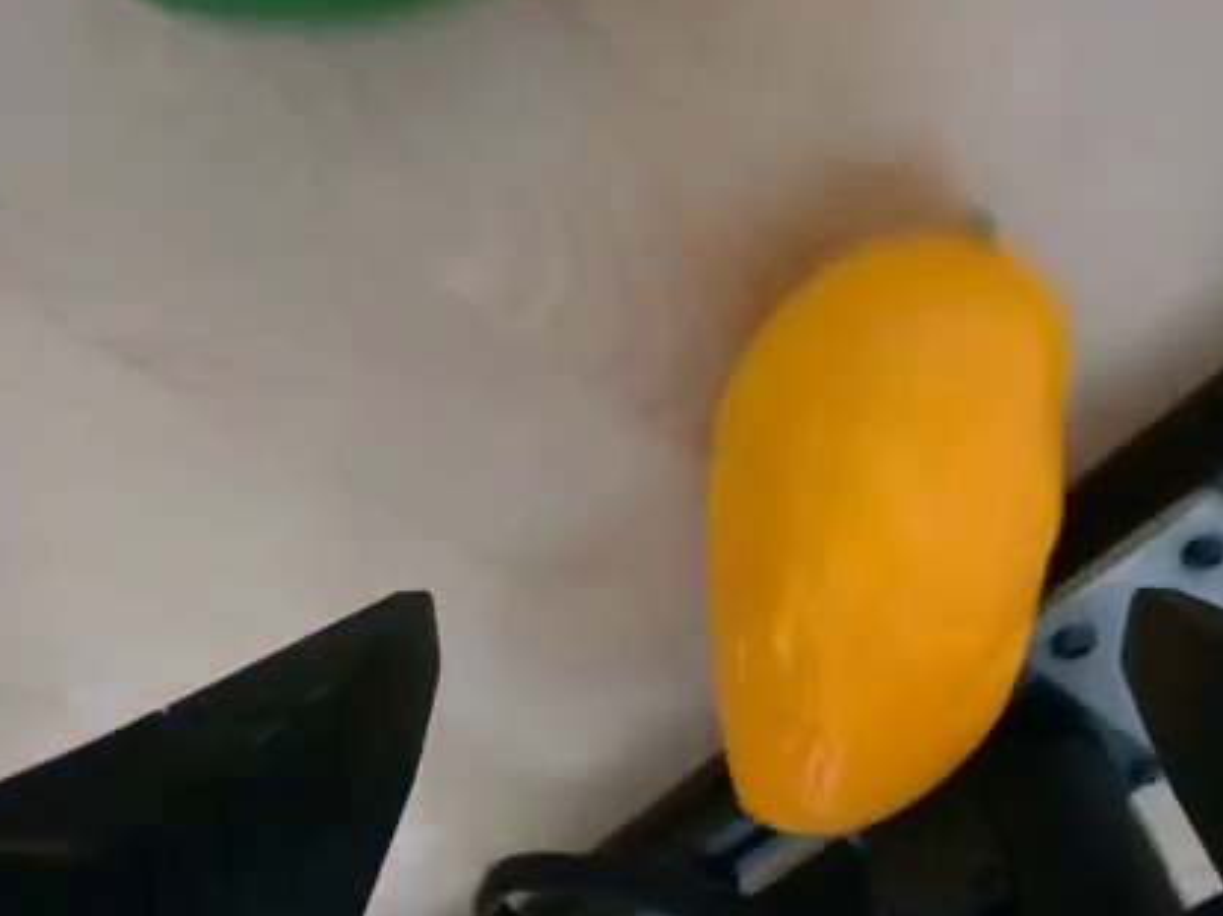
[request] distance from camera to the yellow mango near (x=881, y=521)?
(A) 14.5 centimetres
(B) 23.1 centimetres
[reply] A
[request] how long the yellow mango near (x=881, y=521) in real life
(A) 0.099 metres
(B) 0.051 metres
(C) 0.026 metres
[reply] A
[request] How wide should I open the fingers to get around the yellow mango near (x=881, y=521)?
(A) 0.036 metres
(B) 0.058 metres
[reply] B
